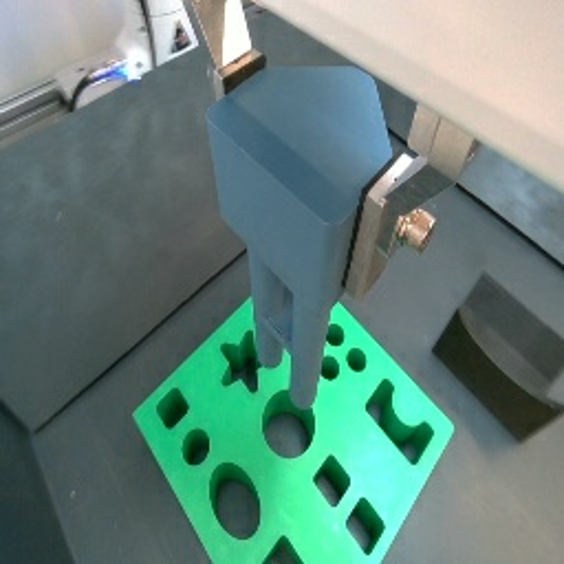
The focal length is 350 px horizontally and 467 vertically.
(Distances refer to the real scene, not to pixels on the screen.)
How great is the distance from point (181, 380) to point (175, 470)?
0.225 ft

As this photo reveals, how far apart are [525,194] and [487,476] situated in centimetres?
36.6

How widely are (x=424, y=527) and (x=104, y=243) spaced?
48.3 cm

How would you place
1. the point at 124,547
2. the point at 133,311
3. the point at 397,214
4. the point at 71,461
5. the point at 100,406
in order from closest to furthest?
the point at 397,214 < the point at 124,547 < the point at 71,461 < the point at 100,406 < the point at 133,311

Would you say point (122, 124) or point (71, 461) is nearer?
point (71, 461)

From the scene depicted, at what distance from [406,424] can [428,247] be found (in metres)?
0.242

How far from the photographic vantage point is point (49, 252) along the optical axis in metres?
0.489

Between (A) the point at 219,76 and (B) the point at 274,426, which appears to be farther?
(B) the point at 274,426

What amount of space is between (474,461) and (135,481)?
368 millimetres

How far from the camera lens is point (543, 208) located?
539mm

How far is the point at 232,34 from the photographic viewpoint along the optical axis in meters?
0.134

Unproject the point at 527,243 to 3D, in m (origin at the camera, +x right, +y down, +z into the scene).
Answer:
(0.383, -0.047, 0.519)

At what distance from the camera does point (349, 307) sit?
46.4cm

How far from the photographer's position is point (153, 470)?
0.367m

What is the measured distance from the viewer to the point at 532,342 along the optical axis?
41.5cm

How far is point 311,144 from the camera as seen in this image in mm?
133

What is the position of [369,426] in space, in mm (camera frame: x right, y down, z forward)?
(93, 106, 343)

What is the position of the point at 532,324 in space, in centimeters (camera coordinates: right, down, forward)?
(31.9, 3.8, 42.4)

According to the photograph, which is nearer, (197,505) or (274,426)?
(197,505)

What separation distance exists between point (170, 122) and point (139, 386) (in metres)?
0.381

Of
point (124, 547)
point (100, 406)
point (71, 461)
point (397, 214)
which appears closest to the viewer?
point (397, 214)

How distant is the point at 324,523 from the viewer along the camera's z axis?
303 millimetres

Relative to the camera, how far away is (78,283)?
0.464 m
